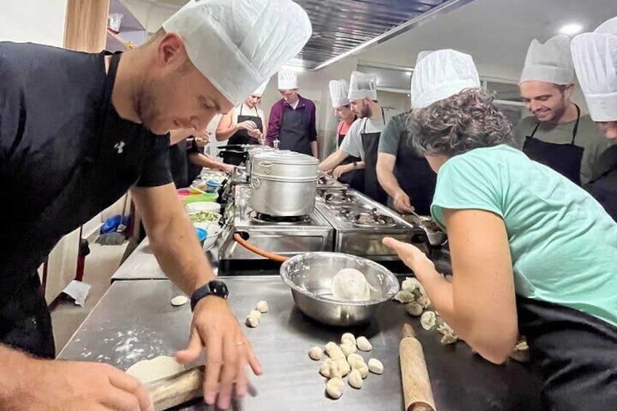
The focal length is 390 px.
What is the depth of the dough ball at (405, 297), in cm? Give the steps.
Opposite edges: (393, 297), (414, 295)
Physical size ≈ 5.1 cm
Size in the image = √((414 - 393)² + (297 - 295)²) = 21 px
Depth = focal length · physical size / size in the image = 390 · 5.1 / 21 = 94.7 cm
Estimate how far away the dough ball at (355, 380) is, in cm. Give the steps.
Opposite edges: (355, 369), (355, 388)
Physical size ≈ 3.2 cm
Size in the image = 388 - 369 = 19 px
Depth = focal length · physical size / size in the image = 390 · 3.2 / 19 = 65.7 cm
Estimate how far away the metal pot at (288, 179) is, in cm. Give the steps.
Opposite edges: (249, 182), (318, 182)
Physical size ≈ 20.0 cm
Size in the image = 318 - 249 = 69 px
Depth = focal length · physical size / size in the image = 390 · 20.0 / 69 = 113.0 cm
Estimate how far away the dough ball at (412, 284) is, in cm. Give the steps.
Opposite edges: (401, 284), (424, 291)
Physical size ≈ 6.3 cm
Size in the image = √((424 - 401)² + (291 - 284)²) = 24 px
Depth = focal length · physical size / size in the image = 390 · 6.3 / 24 = 102.4 cm
